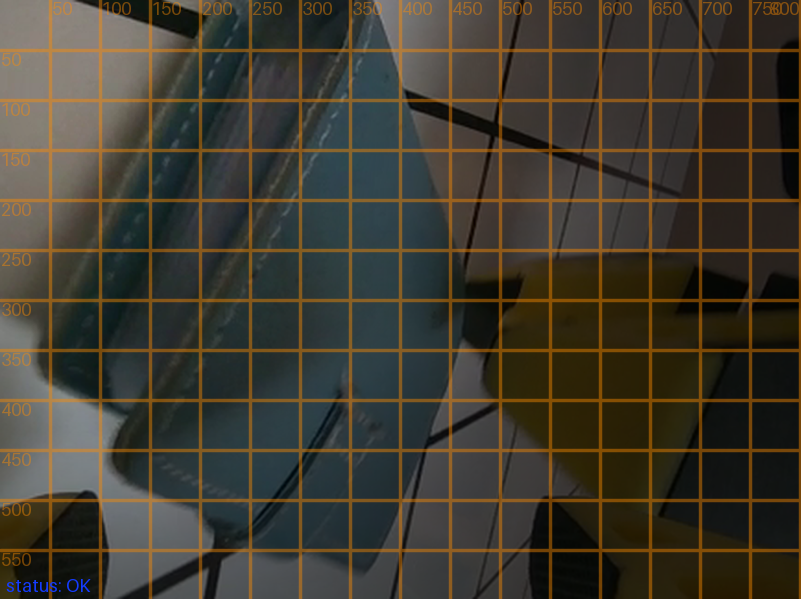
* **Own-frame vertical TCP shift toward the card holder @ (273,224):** up
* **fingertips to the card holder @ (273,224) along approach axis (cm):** 1.5
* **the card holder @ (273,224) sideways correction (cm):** left 0.6
